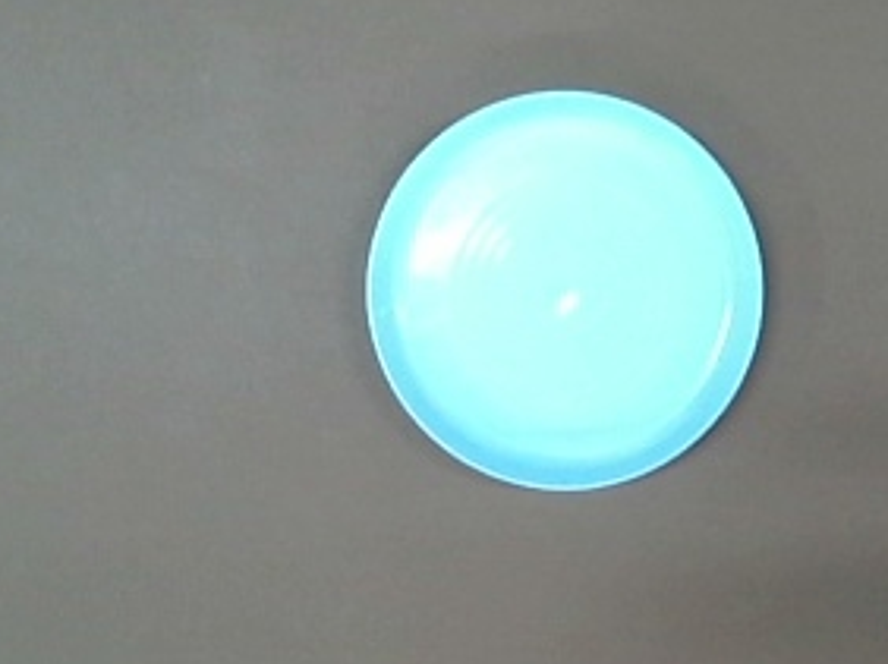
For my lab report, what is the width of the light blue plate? 0.184 m
